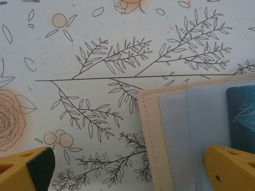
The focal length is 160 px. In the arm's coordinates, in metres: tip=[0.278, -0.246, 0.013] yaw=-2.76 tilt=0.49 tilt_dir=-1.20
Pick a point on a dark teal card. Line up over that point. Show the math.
Dark teal card: pixel (241, 119)
Spot straight below the gripper: (128, 150)
Offset right in the image ≈ 0.068 m
Offset up in the image ≈ 0.019 m
Image right, in the arm's axes = (cos(yaw), sin(yaw)) = (cos(-2.76), sin(-2.76)) = (-0.928, -0.372)
Image up, in the arm's axes = (-sin(yaw), cos(yaw)) = (0.372, -0.928)
Move = offset right × image right + offset up × image up = 0.068 × (-0.928, -0.372) + 0.019 × (0.372, -0.928) = (-0.056, -0.043) m
New position = tip + move = (0.278, -0.246) + (-0.056, -0.043) = (0.222, -0.289) m
Length of the move = √((-0.056)² + (-0.043)²) = 0.071 m
Lined up before moving (within 0.02 m)? 0.071 ≥ 0.02, so no
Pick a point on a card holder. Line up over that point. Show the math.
Card holder: pixel (175, 131)
Spot straight below the gripper: (128, 150)
Offset right in the image ≈ 0.029 m
Offset up in the image ≈ 0.012 m
Image right, in the arm's axes = (cos(yaw), sin(yaw)) = (cos(-2.76), sin(-2.76)) = (-0.928, -0.372)
Image up, in the arm's axes = (-sin(yaw), cos(yaw)) = (0.372, -0.928)
Move = offset right × image right + offset up × image up = 0.029 × (-0.928, -0.372) + 0.012 × (0.372, -0.928) = (-0.022, -0.022) m
New position = tip + move = (0.278, -0.246) + (-0.022, -0.022) = (0.256, -0.268) m
Length of the move = √((-0.022)² + (-0.022)²) = 0.031 m
Lined up before moving (within 0.02 m)? 0.031 ≥ 0.02, so no
